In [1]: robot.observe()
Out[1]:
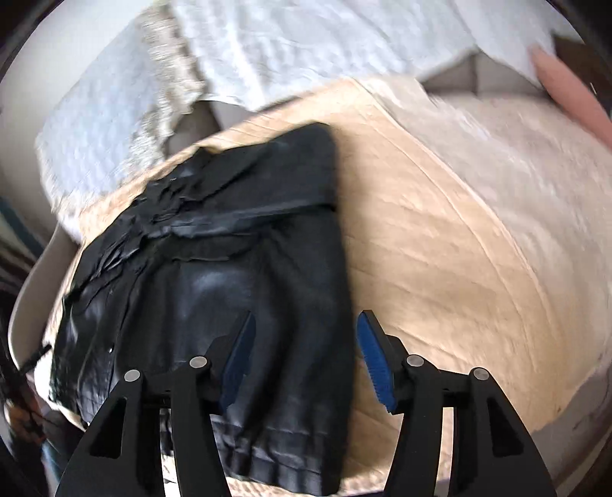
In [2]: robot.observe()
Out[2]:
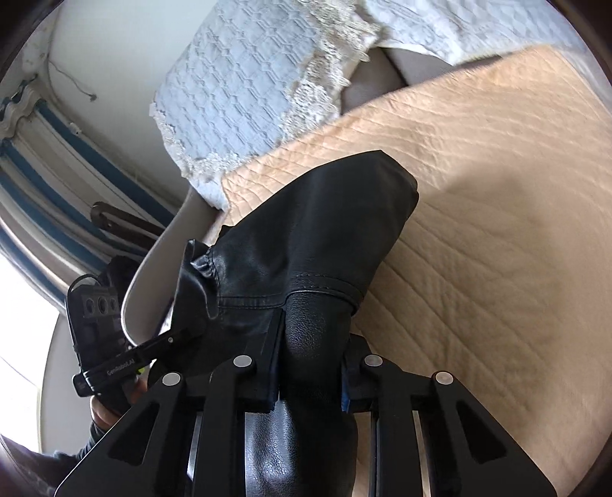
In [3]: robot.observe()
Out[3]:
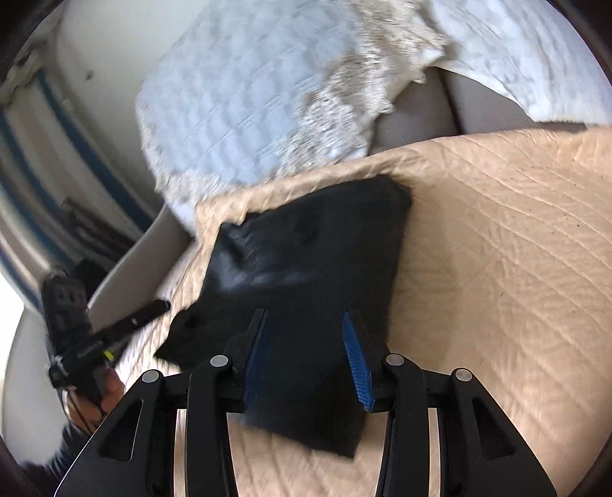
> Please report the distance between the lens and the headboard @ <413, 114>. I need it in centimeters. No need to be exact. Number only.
24
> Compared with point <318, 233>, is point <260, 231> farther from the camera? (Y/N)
Y
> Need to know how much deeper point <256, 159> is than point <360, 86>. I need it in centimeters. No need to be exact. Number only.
14
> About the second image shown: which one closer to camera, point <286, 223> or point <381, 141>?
point <286, 223>
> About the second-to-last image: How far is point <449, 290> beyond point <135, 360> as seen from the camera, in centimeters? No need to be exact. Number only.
3
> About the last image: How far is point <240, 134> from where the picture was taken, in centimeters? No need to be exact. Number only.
36
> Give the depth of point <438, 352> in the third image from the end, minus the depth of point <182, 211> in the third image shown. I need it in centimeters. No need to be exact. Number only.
-44
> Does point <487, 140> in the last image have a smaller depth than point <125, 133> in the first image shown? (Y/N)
Y
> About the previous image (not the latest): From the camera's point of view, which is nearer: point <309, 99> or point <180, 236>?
point <309, 99>
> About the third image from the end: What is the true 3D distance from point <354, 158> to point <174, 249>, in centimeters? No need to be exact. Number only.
27
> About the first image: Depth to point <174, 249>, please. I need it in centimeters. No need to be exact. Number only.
28
